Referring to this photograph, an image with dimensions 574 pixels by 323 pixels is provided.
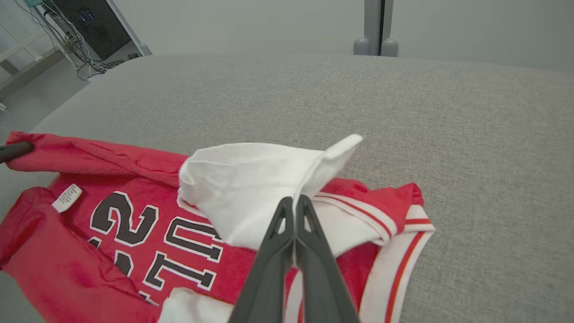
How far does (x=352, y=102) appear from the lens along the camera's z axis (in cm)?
26.3

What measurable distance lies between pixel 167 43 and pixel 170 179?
108.0cm

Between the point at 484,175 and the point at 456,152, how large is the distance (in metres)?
0.028

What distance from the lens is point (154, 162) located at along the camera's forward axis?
0.724ft

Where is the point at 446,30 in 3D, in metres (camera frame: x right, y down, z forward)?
(0.364, -0.301, 0.541)

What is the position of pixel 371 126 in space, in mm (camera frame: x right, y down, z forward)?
(82, -33, 231)

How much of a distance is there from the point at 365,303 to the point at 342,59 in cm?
31.9

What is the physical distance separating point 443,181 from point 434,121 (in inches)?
2.78

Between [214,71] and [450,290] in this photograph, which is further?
[214,71]

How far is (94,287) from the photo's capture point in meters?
0.174

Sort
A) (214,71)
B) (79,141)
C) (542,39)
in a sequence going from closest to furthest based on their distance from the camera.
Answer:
1. (79,141)
2. (214,71)
3. (542,39)

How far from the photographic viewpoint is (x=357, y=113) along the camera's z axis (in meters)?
0.248

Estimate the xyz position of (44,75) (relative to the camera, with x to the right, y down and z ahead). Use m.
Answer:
(-2.065, -0.739, 1.974)

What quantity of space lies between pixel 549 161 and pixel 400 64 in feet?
0.631

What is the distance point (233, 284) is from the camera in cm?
15.8

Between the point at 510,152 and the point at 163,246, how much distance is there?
29.8 centimetres

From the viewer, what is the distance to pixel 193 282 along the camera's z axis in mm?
167

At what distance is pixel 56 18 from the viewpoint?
4.810 feet

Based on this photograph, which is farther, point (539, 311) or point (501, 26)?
point (501, 26)

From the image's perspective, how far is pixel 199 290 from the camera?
162 mm

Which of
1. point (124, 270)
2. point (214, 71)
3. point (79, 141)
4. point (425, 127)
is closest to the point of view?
point (124, 270)

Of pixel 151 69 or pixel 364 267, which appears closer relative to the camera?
pixel 364 267

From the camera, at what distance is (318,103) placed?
0.894ft
